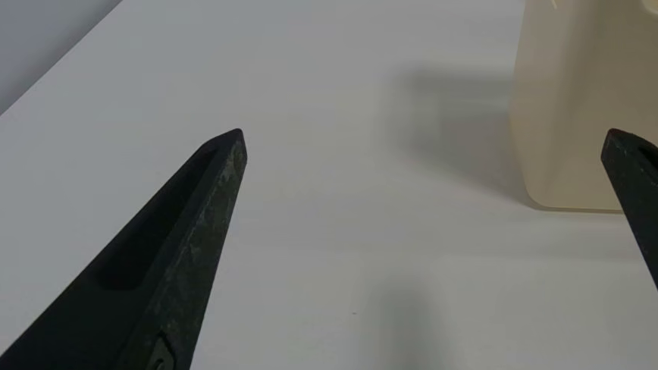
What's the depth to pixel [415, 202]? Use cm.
29 cm

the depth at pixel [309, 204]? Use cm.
30 cm

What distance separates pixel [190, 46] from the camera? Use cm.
43 cm

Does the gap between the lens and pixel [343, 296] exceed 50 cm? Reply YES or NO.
NO

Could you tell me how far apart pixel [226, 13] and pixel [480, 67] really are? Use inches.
10 in

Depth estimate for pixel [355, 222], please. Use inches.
11 in

